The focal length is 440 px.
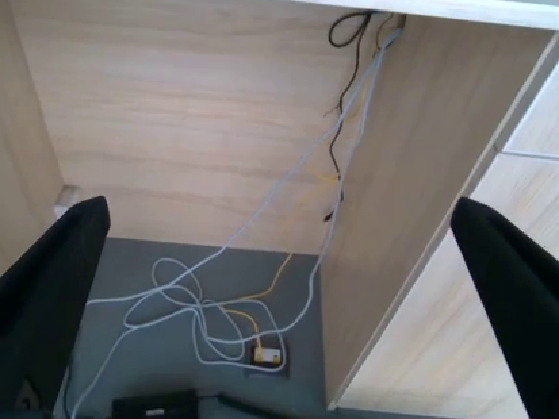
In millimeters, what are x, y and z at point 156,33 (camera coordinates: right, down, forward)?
(-238, -342, 898)

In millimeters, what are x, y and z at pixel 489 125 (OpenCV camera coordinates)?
(233, -93, 531)

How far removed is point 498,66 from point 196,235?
3.178 ft

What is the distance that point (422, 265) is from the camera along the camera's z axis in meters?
0.673

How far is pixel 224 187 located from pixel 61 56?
18.84 inches

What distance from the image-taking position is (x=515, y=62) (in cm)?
49.3

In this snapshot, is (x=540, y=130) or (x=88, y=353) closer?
(x=540, y=130)

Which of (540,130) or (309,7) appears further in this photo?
(309,7)

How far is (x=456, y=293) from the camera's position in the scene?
0.701 metres

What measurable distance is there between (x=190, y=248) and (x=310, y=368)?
488mm

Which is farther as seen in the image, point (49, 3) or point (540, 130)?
point (49, 3)

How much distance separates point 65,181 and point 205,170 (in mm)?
368

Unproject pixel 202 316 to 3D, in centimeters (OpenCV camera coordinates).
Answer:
(-20.4, 29.1, 121.8)

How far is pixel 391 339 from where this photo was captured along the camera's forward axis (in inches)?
32.32

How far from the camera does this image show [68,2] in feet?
2.798

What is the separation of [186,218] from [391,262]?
67.3 cm

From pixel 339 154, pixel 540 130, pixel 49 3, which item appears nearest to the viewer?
pixel 540 130

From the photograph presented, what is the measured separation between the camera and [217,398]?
1.090 meters

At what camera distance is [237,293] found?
1274 millimetres

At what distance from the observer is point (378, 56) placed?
3.045ft

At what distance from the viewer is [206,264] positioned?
1.325 m

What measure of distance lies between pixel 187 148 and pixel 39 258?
3.391 feet

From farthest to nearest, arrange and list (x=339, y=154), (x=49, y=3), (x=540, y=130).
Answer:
(x=339, y=154) → (x=49, y=3) → (x=540, y=130)
